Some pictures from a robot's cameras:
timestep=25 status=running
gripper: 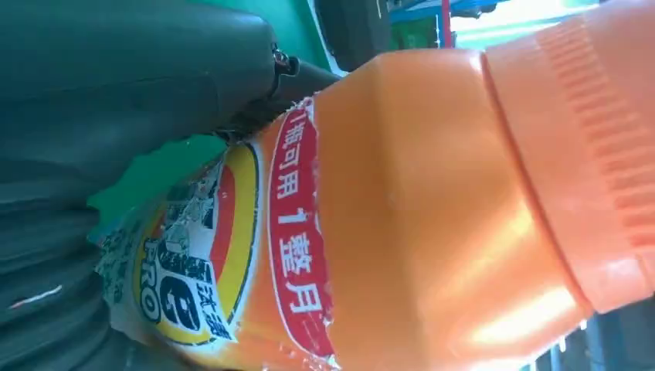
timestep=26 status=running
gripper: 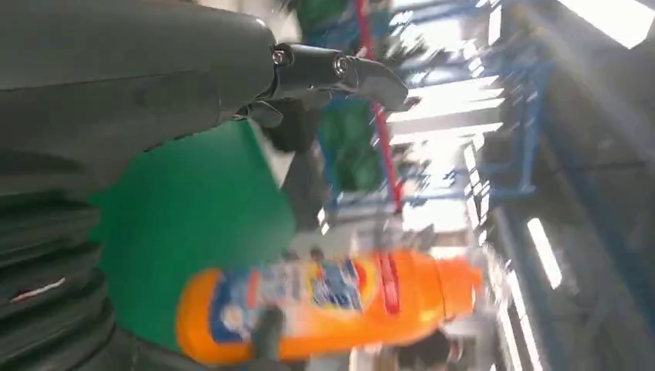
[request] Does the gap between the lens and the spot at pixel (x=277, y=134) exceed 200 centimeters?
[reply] no
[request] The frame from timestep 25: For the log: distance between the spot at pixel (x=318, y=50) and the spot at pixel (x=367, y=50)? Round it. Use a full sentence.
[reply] Measured in 3D, the distance from the spot at pixel (x=318, y=50) to the spot at pixel (x=367, y=50) is 11 centimeters.
